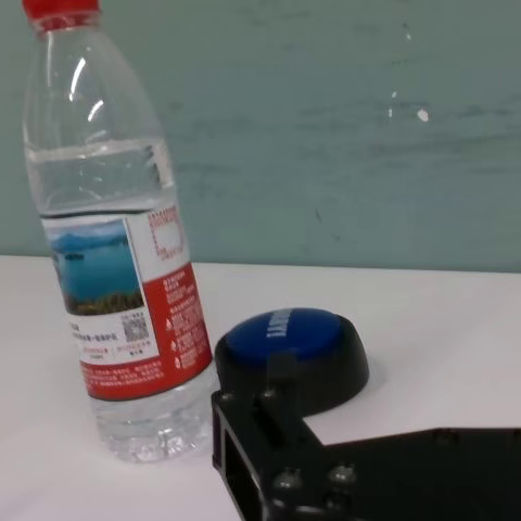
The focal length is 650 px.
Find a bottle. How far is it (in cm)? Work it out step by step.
Location: (97, 154)
Edge pixels: (47, 239), (178, 211)
Size in pixels = √((178 - 47)² + (239 - 211)²) = 134 px
True size ≈ 5.9 cm
Distance from the camera = focal length × true size / size in pixels = 650 × 5.9 / 134 = 28.6 cm
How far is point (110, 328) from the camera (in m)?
0.29
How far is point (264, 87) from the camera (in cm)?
57.7
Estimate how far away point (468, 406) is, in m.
0.32
